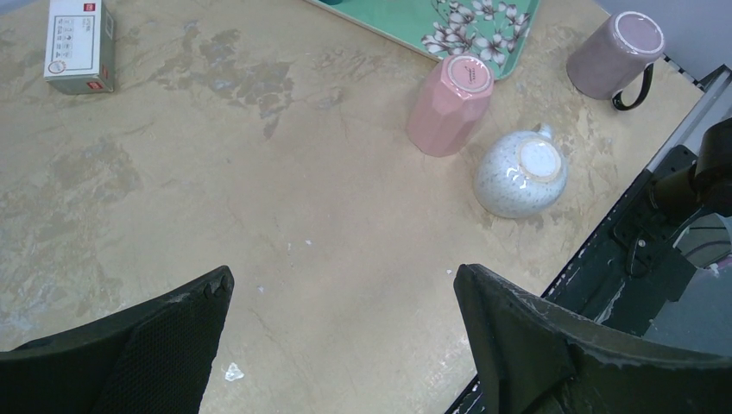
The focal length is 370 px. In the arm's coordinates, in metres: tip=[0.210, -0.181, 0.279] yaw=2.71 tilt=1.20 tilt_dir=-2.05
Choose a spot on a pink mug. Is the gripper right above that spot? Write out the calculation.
Pink mug: at (453, 99)
Spot straight below the gripper: (332, 323)
Error right in the image: about 0.113 m
Error up in the image: about 0.216 m
Image right, in the arm's axes = (cos(yaw), sin(yaw)) = (cos(2.71), sin(2.71)) = (-0.908, 0.418)
Image up, in the arm's axes = (-sin(yaw), cos(yaw)) = (-0.418, -0.908)
Move = error right * image right + error up * image up = 0.113 * (-0.908, 0.418) + 0.216 * (-0.418, -0.908) = (-0.193, -0.149) m
New position = tip + move = (0.210, -0.181) + (-0.193, -0.149) = (0.017, -0.330) m
Distance to move = sqrt((-0.193)^2 + (-0.149)^2) = 0.244 m
Lined up (within 0.02 m)? 0.244 >= 0.02, so no
